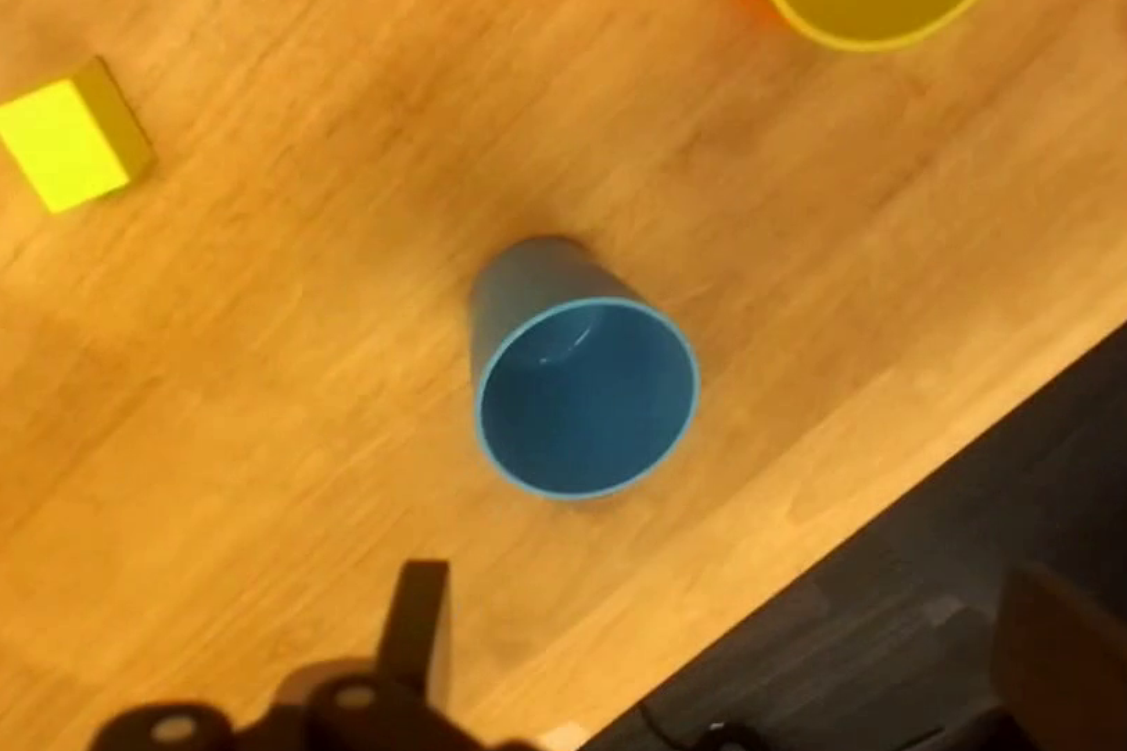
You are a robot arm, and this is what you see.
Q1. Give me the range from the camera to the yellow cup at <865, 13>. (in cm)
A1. Approximately 28.9cm.

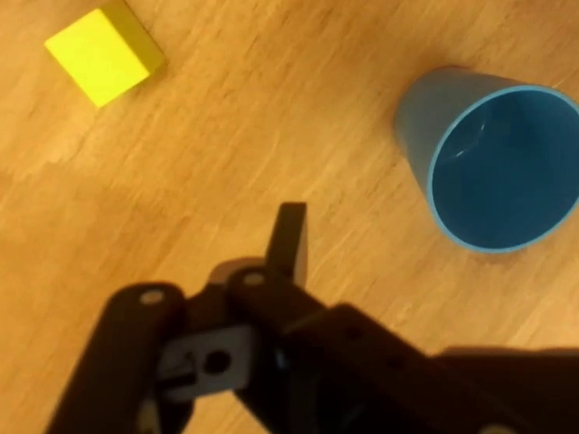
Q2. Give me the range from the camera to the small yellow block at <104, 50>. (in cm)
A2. Approximately 24.4cm.

